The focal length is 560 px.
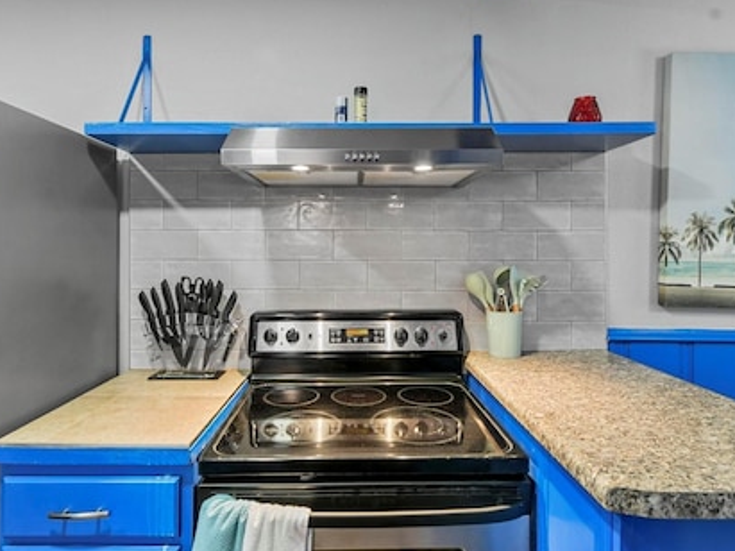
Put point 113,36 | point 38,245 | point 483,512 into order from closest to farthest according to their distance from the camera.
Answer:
point 483,512
point 38,245
point 113,36

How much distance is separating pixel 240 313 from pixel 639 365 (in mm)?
1371

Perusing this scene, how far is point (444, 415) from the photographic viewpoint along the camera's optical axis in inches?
66.4

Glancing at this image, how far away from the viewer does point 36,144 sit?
60.1 inches

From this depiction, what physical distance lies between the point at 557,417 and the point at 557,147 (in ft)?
3.70

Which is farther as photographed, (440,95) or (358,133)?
(440,95)

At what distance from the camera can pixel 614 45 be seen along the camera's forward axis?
82.2 inches

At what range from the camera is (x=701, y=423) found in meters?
1.21

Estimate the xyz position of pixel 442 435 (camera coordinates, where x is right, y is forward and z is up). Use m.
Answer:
(0.19, 1.52, -0.42)

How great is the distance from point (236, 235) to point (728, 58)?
6.17ft

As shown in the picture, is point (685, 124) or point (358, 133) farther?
point (685, 124)

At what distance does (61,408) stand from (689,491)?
61.5 inches

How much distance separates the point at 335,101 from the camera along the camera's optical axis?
2.03 m

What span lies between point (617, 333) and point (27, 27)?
246cm

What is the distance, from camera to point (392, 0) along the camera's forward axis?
6.75ft

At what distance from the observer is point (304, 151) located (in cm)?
153

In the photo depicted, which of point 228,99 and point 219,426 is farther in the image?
point 228,99

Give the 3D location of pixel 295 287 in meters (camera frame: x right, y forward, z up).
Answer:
(-0.27, 2.11, -0.04)

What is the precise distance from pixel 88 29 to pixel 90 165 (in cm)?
57

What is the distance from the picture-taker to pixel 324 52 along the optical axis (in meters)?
2.06

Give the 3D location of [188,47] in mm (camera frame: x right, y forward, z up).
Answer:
(-669, 2040, 854)

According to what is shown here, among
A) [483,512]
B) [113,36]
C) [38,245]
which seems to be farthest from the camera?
[113,36]

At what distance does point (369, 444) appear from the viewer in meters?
1.44
